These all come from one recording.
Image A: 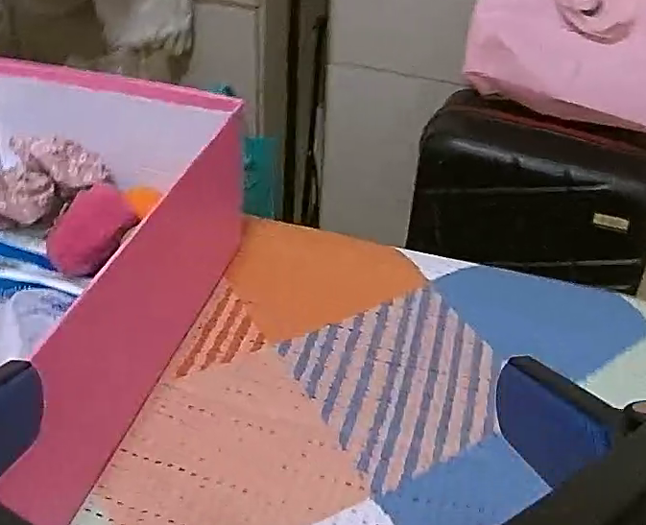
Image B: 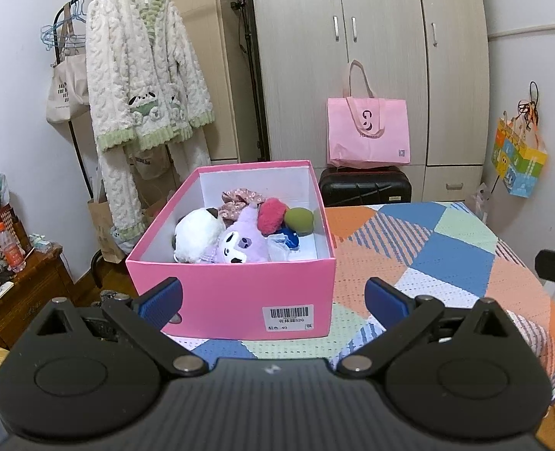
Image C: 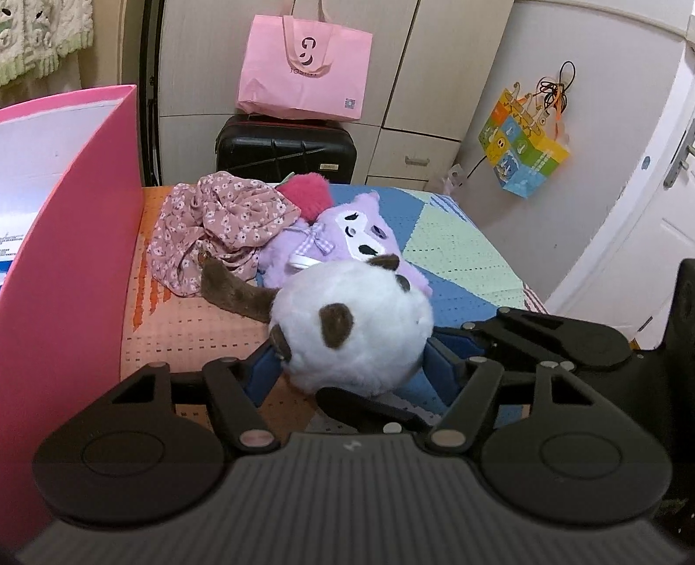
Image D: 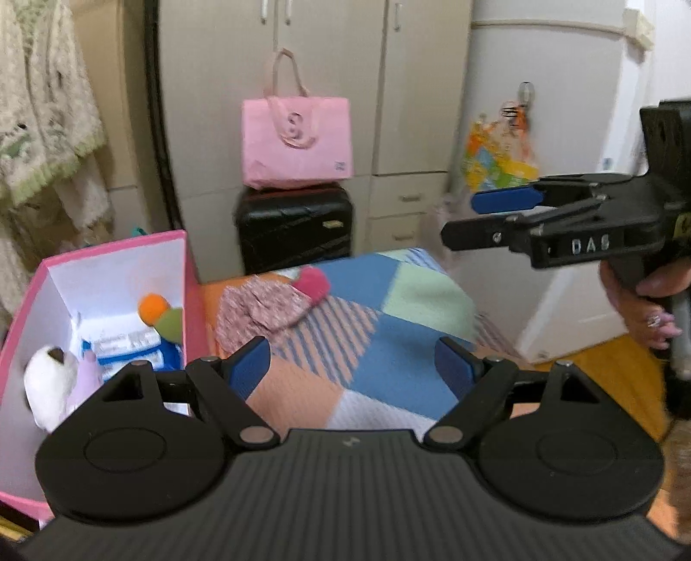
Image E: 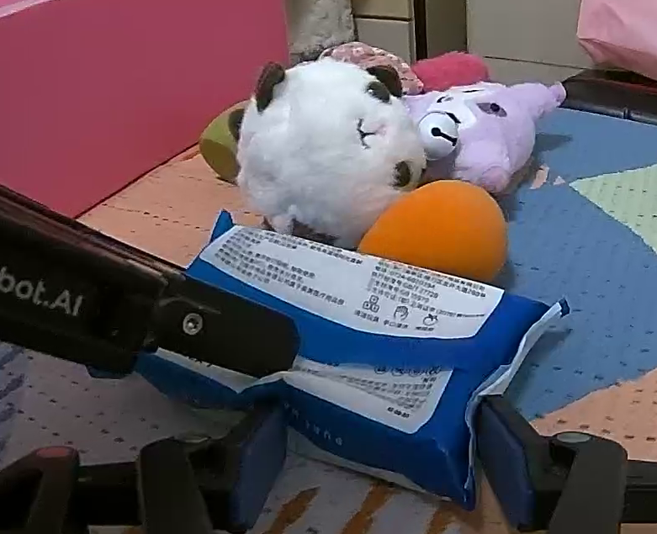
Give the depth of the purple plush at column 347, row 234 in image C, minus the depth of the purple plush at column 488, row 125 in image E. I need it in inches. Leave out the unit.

-1.8

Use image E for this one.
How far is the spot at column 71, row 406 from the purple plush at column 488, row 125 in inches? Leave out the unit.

8.0

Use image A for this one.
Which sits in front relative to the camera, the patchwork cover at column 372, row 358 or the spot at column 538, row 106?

patchwork cover at column 372, row 358

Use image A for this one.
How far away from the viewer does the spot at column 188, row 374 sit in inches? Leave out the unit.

15.6

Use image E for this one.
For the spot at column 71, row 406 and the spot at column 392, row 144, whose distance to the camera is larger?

spot at column 392, row 144

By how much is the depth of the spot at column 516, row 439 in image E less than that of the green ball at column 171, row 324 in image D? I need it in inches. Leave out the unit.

7.7

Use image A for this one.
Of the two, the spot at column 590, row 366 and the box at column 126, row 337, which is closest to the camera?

box at column 126, row 337

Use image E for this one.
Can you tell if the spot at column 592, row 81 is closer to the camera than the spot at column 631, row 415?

Nope

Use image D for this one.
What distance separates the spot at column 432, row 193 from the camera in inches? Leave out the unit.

51.4

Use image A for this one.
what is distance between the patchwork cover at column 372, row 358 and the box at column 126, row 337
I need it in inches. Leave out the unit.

6.0

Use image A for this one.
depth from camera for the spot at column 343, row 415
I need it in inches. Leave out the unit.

15.0

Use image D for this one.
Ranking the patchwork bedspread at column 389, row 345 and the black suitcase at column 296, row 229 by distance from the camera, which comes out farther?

black suitcase

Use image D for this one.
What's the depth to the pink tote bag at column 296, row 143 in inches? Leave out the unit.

34.4

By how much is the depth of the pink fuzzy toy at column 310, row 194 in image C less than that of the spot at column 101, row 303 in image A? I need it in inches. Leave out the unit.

2.1

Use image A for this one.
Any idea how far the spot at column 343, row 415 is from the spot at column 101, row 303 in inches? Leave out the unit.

5.9

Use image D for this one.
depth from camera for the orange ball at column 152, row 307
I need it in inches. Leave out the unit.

12.8

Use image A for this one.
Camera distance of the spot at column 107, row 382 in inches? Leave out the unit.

12.6

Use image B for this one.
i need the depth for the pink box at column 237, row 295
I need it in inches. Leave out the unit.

10.4

